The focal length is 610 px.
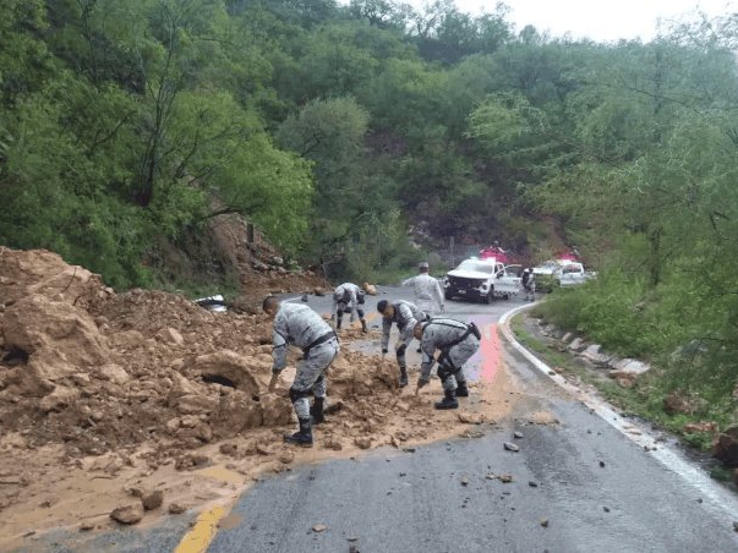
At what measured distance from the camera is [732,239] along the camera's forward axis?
5.32m

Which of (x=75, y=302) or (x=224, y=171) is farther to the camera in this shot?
(x=224, y=171)

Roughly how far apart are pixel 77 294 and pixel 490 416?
23.5ft

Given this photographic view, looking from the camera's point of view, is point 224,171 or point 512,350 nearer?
point 512,350

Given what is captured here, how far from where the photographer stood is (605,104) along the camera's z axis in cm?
1441

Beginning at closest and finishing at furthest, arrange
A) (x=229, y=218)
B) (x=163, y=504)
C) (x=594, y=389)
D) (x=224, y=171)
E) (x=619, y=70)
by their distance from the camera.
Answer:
(x=163, y=504)
(x=594, y=389)
(x=619, y=70)
(x=224, y=171)
(x=229, y=218)

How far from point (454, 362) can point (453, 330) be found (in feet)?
1.41

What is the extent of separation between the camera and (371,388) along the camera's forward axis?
27.9ft

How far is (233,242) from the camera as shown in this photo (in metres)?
31.4

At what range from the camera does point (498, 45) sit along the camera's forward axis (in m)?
65.8

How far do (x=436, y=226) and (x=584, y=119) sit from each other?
99.5ft

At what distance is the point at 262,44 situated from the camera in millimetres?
45812

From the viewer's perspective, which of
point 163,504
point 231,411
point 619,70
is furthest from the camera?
point 619,70

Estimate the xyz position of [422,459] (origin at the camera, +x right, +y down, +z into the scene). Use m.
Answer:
(0.52, 1.78, 5.95)

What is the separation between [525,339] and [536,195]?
793cm

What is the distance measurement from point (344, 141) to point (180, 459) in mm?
29460

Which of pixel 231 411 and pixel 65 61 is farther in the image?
pixel 65 61

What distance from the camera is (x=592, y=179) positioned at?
1669cm

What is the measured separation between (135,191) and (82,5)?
5809 mm

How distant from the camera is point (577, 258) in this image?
2237 cm

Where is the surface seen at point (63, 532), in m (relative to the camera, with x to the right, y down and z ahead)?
(-2.14, 1.80, 4.28)

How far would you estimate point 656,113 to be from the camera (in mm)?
12633

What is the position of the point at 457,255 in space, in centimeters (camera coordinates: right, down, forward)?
(654, -159, 4534)
